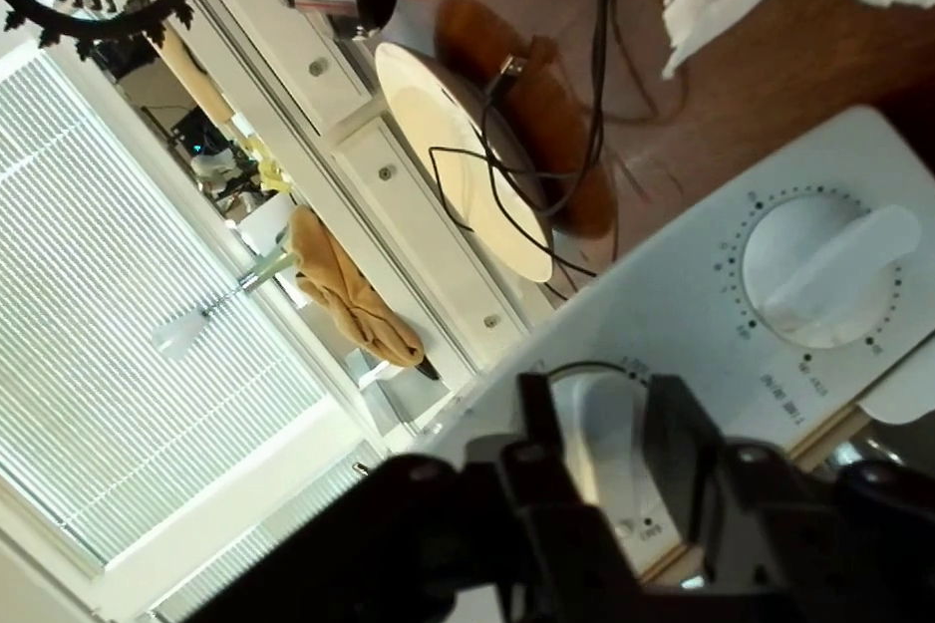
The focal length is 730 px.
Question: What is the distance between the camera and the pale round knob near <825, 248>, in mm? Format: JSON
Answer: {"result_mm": 181}

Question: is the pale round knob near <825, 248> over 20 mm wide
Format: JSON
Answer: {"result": true}

